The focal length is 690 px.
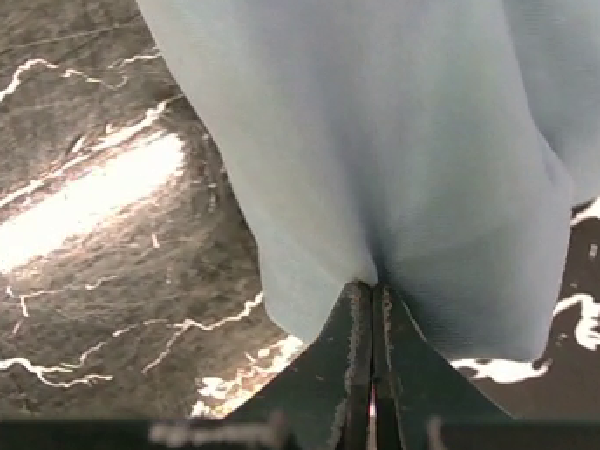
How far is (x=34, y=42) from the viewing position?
0.577 feet

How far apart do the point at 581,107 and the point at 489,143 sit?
4.0 centimetres

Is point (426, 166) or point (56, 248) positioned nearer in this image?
point (426, 166)

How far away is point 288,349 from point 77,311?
6.0 cm

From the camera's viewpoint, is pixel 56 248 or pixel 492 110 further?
pixel 56 248

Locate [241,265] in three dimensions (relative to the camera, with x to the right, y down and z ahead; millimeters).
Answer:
(-16, 11, 196)

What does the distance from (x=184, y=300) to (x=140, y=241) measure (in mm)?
21

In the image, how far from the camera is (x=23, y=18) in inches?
6.86

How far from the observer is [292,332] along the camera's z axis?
0.649 feet

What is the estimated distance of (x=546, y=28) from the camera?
0.563 ft

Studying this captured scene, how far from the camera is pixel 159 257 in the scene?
19.3 centimetres

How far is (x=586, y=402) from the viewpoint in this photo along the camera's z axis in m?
0.218

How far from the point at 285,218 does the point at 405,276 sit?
40 millimetres

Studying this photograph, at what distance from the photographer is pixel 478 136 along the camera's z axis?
161mm

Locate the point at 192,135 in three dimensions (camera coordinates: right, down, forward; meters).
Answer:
(-0.028, -0.024, 0.185)

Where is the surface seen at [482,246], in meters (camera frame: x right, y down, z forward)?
(0.043, 0.005, 0.157)

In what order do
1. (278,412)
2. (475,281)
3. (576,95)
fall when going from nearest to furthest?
(278,412), (475,281), (576,95)

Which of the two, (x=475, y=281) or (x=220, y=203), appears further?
(x=220, y=203)

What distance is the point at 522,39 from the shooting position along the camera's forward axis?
172 mm

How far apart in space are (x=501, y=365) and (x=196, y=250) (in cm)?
10.1

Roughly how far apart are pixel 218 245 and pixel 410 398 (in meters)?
0.115

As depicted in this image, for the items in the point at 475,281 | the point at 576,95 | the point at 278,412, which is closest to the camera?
the point at 278,412

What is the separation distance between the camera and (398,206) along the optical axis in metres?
0.159
